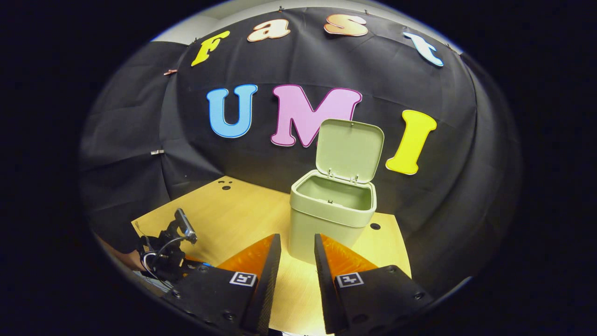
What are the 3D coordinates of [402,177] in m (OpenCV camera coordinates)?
(0.443, 0.023, 0.531)

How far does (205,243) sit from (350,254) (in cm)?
50.9

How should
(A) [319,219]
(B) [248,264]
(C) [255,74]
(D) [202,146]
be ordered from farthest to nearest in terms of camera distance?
(D) [202,146] > (C) [255,74] > (A) [319,219] > (B) [248,264]

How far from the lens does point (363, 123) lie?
36.4 cm

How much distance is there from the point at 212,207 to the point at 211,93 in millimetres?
653

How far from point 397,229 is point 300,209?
1.870ft

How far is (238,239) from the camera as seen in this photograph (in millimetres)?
450

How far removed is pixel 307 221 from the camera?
323mm

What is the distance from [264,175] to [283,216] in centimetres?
29.4

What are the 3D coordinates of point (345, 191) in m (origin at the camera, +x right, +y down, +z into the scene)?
(0.151, 0.070, 0.464)

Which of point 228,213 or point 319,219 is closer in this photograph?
point 319,219

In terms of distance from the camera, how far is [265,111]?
22.95 inches

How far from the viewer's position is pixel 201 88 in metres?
0.560

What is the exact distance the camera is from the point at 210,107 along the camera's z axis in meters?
0.608

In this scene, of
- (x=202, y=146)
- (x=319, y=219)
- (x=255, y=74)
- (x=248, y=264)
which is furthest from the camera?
(x=202, y=146)

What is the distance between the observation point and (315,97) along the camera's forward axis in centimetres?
49.6

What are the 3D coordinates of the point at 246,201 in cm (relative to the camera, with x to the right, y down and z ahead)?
(-26.3, 16.6, 69.9)

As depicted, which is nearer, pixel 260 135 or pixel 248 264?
pixel 248 264

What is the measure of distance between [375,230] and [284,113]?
69.5cm

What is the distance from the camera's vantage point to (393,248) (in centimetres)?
43.6

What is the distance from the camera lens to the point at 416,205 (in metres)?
0.559

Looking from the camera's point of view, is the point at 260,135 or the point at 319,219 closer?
the point at 319,219

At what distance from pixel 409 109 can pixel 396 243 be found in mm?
613
